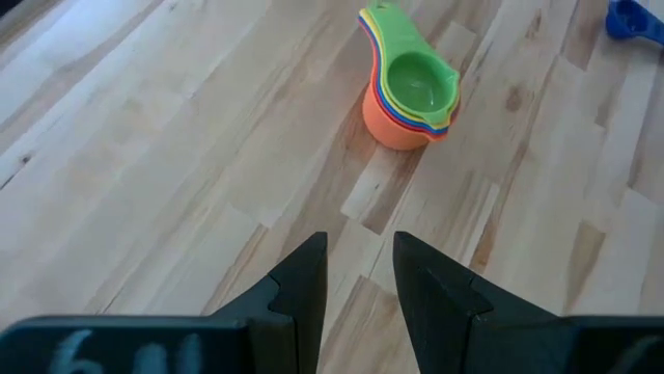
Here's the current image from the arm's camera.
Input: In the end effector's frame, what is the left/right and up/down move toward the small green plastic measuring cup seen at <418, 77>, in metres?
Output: In gripper coordinates, pointing the fingers straight at the small green plastic measuring cup seen at <418, 77> calls for a shift of 0.07 metres right and 0.05 metres up.
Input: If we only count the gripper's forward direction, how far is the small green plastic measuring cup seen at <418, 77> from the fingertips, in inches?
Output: The small green plastic measuring cup seen at <418, 77> lies ahead of the gripper tips, along the gripper axis, by 9 inches.
